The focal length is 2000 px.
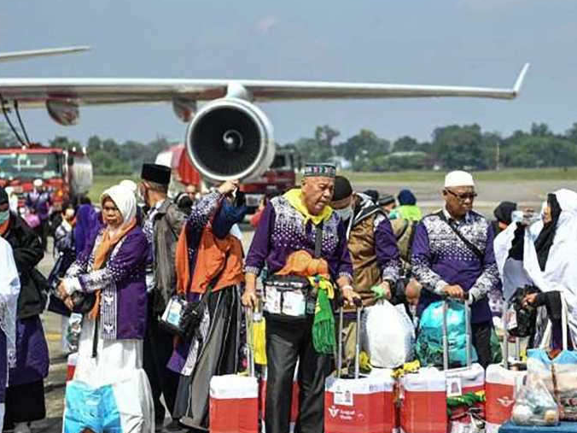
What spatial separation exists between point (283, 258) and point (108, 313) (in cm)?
110

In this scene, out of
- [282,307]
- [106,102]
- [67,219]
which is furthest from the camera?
[106,102]

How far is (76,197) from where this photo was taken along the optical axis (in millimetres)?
44695

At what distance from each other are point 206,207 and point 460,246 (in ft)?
5.19

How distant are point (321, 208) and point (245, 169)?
61.6 feet

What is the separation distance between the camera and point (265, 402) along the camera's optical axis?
11.6 m

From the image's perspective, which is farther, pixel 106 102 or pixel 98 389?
pixel 106 102

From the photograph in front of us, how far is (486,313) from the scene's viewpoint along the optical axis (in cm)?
1238

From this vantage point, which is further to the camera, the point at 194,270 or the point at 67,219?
the point at 67,219

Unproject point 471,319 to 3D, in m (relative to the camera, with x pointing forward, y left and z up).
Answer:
(12.32, -1.13, -0.64)

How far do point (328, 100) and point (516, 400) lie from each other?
27510mm

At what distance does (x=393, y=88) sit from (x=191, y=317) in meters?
23.5

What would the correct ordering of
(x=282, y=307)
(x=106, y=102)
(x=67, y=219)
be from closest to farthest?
1. (x=282, y=307)
2. (x=67, y=219)
3. (x=106, y=102)

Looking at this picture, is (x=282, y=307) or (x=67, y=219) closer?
(x=282, y=307)

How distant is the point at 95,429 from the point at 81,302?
79cm

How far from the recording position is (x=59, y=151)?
44.6 m

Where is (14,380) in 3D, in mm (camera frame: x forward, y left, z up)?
(12766, 1754, -1047)

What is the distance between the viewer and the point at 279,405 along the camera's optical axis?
454 inches

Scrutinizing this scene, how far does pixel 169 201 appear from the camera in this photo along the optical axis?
43.8ft

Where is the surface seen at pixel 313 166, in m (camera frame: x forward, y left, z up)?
(11.48, -0.14, 0.28)

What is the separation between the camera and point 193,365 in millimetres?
12338

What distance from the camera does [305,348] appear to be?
38.2 feet

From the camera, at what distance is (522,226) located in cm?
1243
